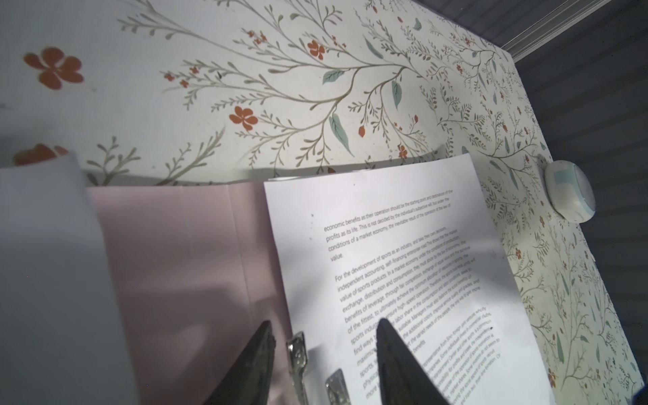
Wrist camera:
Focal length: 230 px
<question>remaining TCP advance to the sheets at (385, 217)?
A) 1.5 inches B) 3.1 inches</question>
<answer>B</answer>
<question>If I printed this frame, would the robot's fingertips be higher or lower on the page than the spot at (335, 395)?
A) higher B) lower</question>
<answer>A</answer>
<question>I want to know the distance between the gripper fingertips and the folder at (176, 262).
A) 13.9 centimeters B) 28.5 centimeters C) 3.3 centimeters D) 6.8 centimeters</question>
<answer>D</answer>
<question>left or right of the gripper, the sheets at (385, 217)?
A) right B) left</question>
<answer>A</answer>
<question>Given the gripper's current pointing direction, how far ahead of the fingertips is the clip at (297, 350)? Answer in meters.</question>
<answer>0.006 meters</answer>
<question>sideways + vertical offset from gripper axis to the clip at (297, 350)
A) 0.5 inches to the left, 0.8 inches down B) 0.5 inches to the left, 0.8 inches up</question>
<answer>A</answer>
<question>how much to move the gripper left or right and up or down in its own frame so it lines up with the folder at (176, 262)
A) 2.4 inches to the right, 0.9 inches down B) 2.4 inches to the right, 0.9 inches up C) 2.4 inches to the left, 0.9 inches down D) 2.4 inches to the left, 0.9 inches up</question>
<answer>D</answer>
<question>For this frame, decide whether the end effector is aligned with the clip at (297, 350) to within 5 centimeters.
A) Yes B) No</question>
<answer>A</answer>
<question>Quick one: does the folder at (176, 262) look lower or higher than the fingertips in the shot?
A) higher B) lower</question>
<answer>A</answer>
